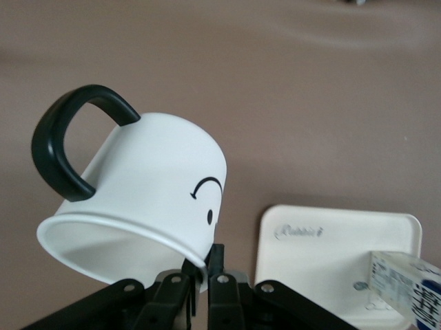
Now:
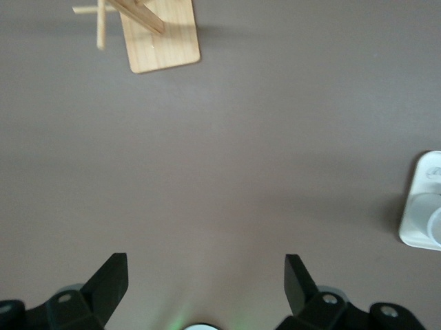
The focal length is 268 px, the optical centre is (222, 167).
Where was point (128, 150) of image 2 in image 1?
out of view
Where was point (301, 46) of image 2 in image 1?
[100, 76]
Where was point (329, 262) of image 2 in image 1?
out of view
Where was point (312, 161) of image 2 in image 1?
hidden
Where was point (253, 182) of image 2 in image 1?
[44, 265]
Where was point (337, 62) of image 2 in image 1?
[150, 97]
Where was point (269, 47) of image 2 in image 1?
[55, 75]
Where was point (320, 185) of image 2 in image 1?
hidden
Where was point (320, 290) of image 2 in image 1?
on the gripper
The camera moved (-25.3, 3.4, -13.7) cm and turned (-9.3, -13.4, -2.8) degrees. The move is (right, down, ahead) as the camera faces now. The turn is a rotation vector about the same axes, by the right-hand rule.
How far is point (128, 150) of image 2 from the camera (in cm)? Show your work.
Match in image 1: out of view, so can't triangulate
Estimated depth ~ 64.6 cm
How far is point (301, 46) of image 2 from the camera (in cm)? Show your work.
Match in image 1: (100, 76)
Lens distortion: small
Corrected for the turn = (100, 76) rotated by (9.3, 13.4, 2.8) degrees = (169, 29)
Disparity in x = 169 - 301 = -132 px
Pixels from centre = 169 - 222 = -53 px
Depth = (focal length * move right - pixels from centre * move ahead) / disparity = (268 * (-25.3) - (-53) * (-13.7)) / (-132) = (-6780.4 - 726.1) / (-132) = -7506.5 / (-132) = 56.9 cm
